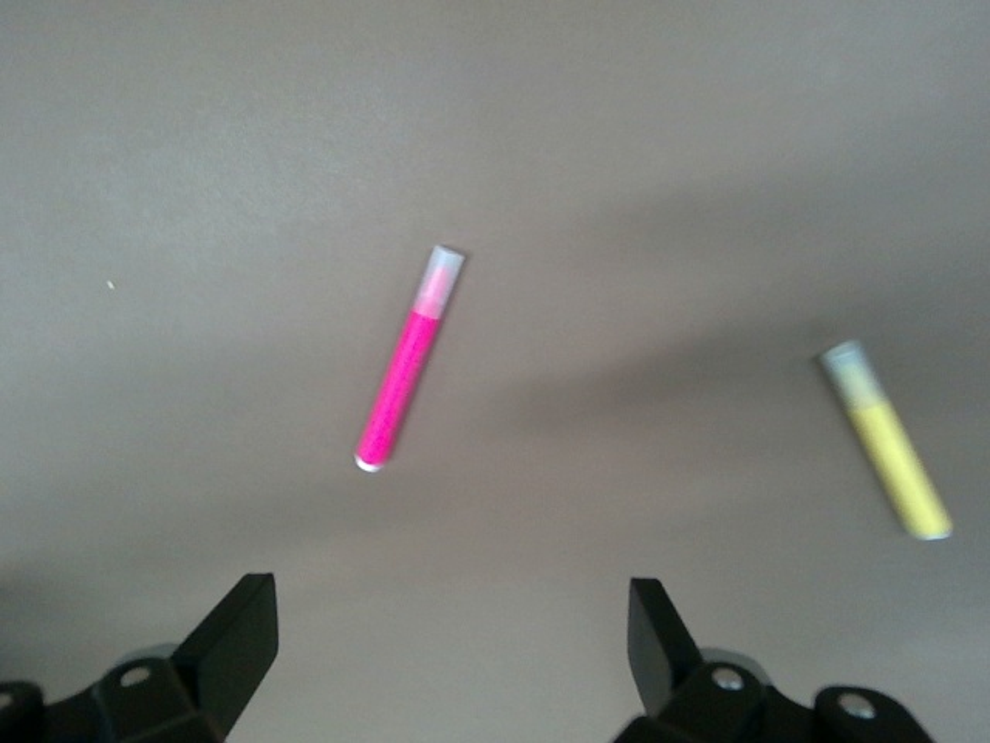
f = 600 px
Suppose the yellow pen seen at (874, 418) is pushed on its right side, camera view. Does it slide toward the magenta pen seen at (424, 318)? yes
If the image is cropped to the columns between its left edge and the magenta pen seen at (424, 318)'s center, is the yellow pen seen at (874, 418)'s center inside the crop? no
